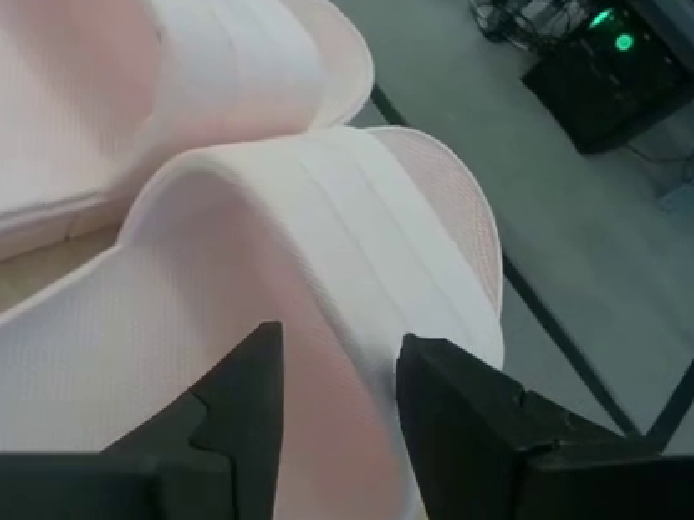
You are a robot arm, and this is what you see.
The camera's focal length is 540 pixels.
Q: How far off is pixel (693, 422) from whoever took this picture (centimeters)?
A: Maybe 193.0 centimeters.
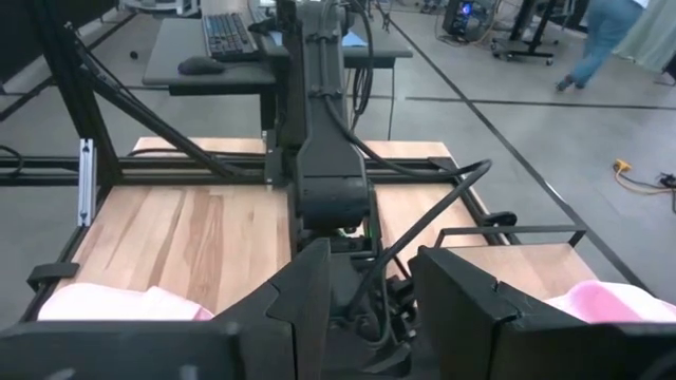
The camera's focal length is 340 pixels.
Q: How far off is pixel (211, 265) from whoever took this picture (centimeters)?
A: Maybe 55.7 centimeters.
